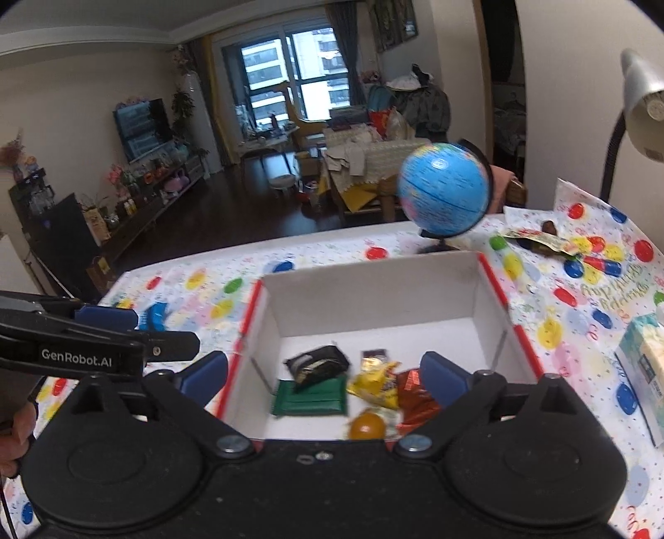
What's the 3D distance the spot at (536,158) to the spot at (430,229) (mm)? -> Roughly 857 mm
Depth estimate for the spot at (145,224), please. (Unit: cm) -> Roughly 278.9 cm
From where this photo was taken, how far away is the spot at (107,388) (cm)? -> Roughly 6.8 cm
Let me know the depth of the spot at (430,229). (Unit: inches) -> Roughly 16.9 in
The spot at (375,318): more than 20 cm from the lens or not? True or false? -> True
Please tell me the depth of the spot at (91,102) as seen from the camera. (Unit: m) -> Roughly 2.146 m
